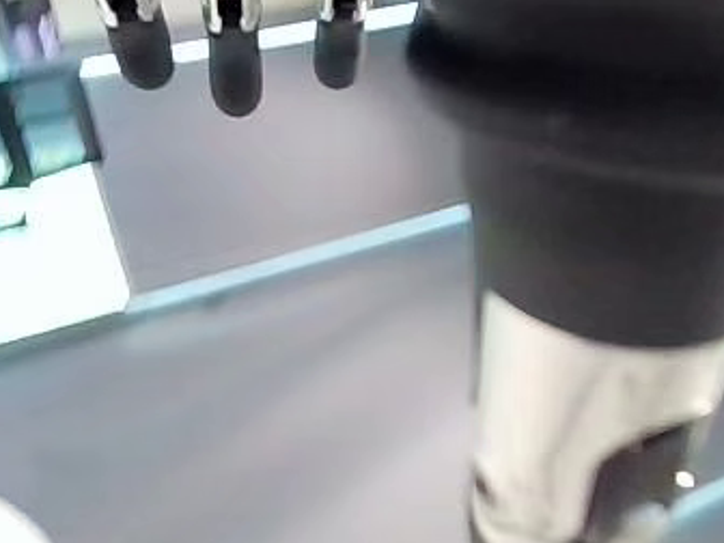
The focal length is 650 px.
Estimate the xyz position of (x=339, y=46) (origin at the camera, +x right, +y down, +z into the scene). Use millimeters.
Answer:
(-5, -49, 137)

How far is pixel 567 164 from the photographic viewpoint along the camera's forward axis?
61mm

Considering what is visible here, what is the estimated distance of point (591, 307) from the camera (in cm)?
7.5

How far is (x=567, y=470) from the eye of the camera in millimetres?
120

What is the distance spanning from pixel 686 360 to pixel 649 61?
40 mm

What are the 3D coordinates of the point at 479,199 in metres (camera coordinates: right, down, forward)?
(0.013, -0.008, 0.073)

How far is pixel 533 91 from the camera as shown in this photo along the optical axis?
0.188ft

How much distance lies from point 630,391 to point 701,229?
2.6 centimetres

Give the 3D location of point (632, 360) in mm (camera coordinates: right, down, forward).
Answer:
(31, 10, 79)

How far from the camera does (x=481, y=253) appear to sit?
8.5cm

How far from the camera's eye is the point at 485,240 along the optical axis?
3.14 inches

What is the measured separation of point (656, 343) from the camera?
0.08 m

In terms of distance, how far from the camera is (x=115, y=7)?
0.13 metres

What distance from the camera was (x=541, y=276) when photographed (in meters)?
0.07
